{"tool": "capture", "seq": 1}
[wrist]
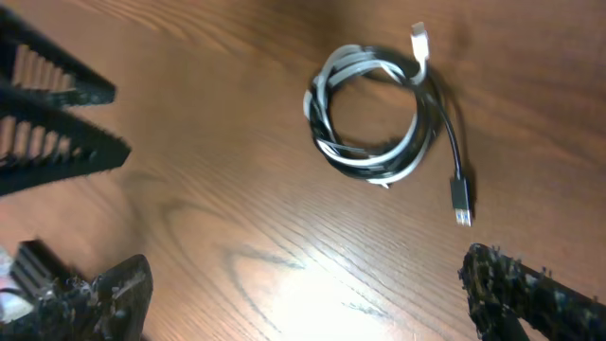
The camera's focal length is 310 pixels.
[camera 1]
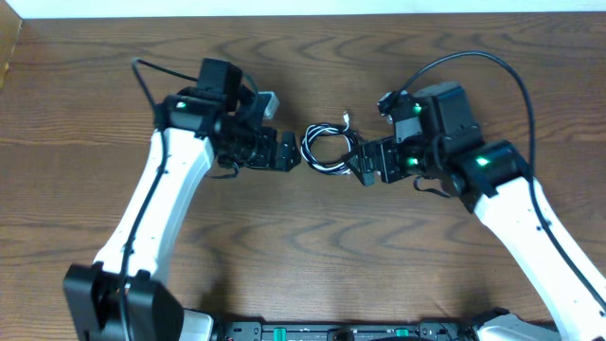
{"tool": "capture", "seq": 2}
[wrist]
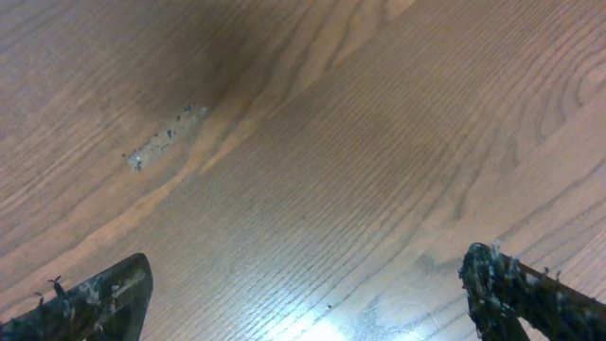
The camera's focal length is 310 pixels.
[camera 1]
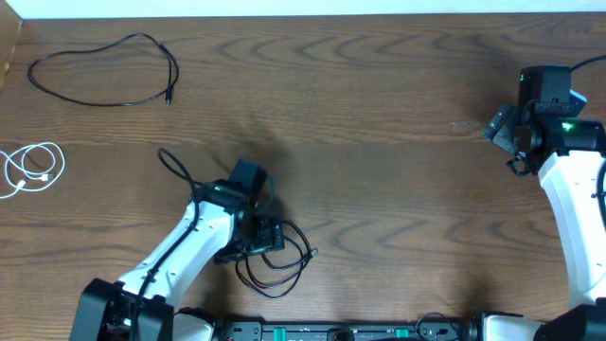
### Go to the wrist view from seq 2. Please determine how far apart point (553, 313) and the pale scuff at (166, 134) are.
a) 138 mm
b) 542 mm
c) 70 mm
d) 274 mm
d)

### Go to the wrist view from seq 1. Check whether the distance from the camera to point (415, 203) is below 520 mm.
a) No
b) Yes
b)

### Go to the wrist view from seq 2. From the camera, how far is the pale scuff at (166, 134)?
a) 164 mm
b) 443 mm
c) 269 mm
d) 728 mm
c)

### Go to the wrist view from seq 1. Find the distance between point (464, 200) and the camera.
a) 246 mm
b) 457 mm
a)

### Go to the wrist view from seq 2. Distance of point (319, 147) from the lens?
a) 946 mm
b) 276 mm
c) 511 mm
b)

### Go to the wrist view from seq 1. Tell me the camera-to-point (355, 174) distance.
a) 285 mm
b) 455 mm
a)

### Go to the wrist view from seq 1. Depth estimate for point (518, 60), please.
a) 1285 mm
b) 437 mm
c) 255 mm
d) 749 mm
c)

